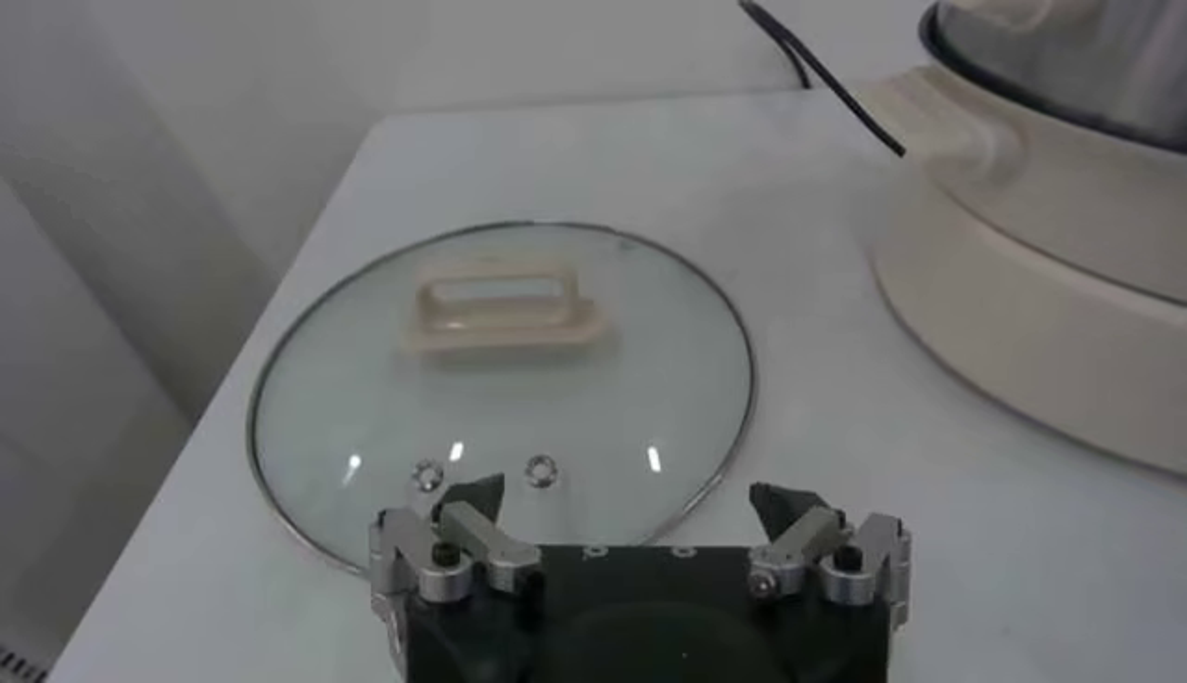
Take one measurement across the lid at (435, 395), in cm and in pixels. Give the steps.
Physical size ~ 26.7 cm
Endpoints: (251, 413), (752, 365)
Size in the image = sqrt((752 - 251)**2 + (413 - 365)**2) = 503 px
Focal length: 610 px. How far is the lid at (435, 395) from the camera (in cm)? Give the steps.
Depth = focal length * physical size / size in the image = 610 * 26.7 / 503 = 32.4 cm
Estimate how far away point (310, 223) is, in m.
0.681
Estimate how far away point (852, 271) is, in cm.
39.1
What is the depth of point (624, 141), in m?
0.543
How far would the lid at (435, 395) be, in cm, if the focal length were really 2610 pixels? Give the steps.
Depth = focal length * physical size / size in the image = 2610 * 26.7 / 503 = 138.5 cm
